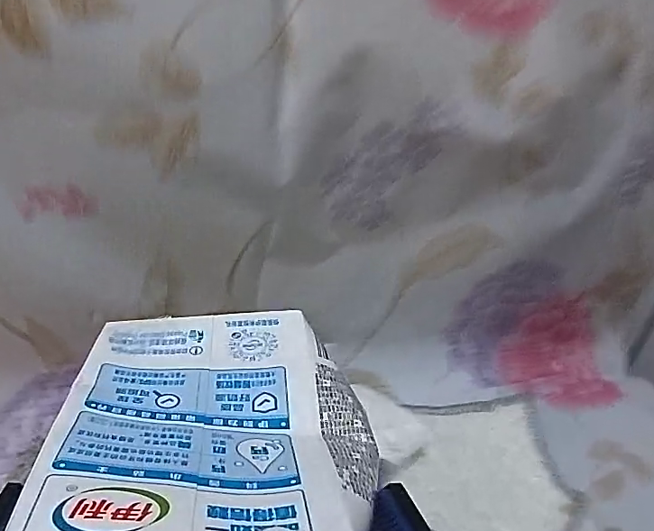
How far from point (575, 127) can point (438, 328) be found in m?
0.139

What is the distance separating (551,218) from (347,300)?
129mm

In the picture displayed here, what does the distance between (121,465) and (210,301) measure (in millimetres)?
150

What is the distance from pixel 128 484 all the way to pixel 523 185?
0.251 metres

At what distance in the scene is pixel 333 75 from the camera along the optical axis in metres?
0.216

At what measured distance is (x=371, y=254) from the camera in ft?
0.882

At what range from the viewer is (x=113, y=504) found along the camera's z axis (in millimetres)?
86

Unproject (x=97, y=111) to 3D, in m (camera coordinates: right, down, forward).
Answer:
(-0.078, -0.057, 0.180)

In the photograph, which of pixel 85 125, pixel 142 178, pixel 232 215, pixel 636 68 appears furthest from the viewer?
pixel 636 68

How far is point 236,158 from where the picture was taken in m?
0.214

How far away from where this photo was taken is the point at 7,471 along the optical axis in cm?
20.3

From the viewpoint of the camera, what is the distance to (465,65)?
241 mm

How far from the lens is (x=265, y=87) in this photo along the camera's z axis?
20.6 centimetres

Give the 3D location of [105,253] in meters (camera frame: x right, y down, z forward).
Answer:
(-0.086, -0.006, 0.208)

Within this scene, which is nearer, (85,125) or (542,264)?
(85,125)

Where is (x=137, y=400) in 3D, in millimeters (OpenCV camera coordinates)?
(-43, 31, 118)

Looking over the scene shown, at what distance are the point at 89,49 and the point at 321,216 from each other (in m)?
0.120

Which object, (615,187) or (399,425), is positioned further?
(615,187)

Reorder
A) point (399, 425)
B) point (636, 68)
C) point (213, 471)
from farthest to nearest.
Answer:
point (636, 68), point (399, 425), point (213, 471)

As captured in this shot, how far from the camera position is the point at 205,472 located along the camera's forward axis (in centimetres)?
9.8

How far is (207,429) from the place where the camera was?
0.111 meters

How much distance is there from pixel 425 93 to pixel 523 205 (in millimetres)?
90

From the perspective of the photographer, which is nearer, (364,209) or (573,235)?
(364,209)
